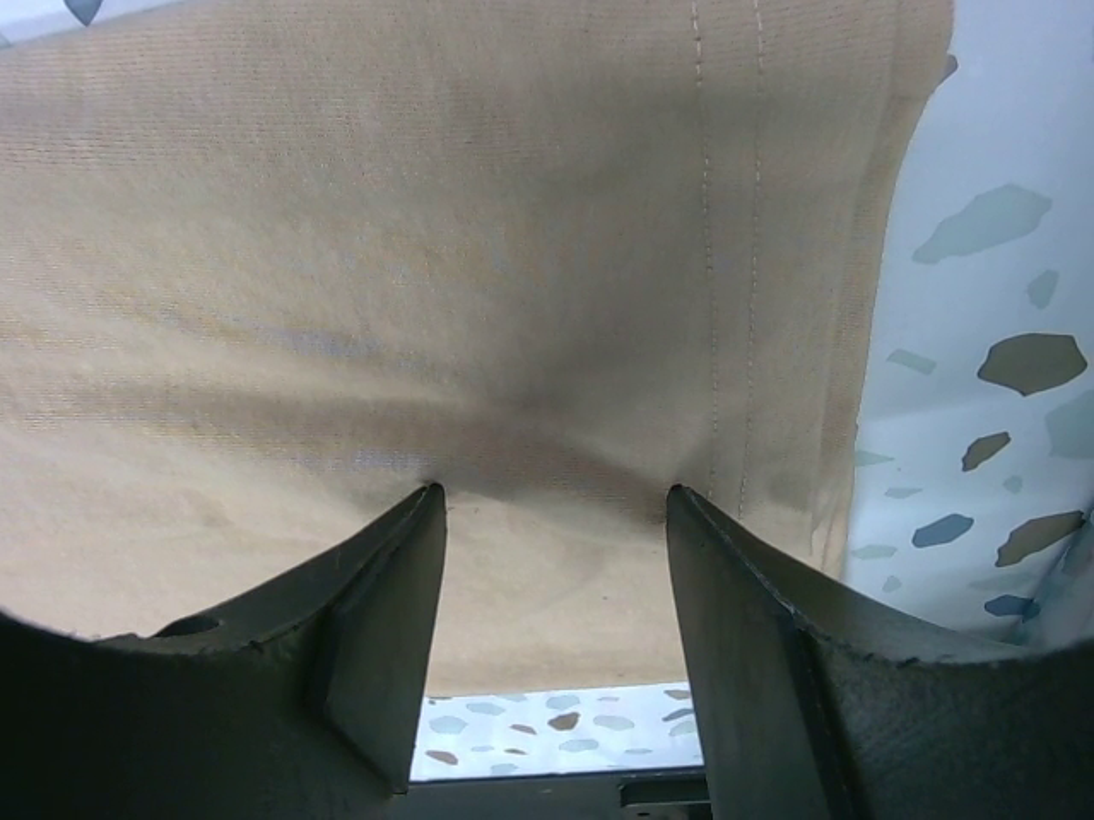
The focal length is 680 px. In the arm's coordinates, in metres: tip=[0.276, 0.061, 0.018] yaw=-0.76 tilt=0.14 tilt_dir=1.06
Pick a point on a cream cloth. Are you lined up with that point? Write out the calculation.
Cream cloth: at (530, 255)
Spot straight below the gripper: (555, 489)
Gap right in the image ≈ -0.003 m
Gap up in the image ≈ 0.059 m
Image right, in the arm's axes = (cos(yaw), sin(yaw)) = (cos(-0.76), sin(-0.76)) = (0.725, -0.689)
Image up, in the arm's axes = (-sin(yaw), cos(yaw)) = (0.689, 0.725)
Move = gap right × image right + gap up × image up = -0.003 × (0.725, -0.689) + 0.059 × (0.689, 0.725) = (0.038, 0.045) m
Target = tip + move = (0.276, 0.061) + (0.038, 0.045) = (0.314, 0.106) m
Distance to move = √(0.038² + 0.045²) = 0.059 m
Lined up (within 0.02 m)? 0.059 ≥ 0.02, so no
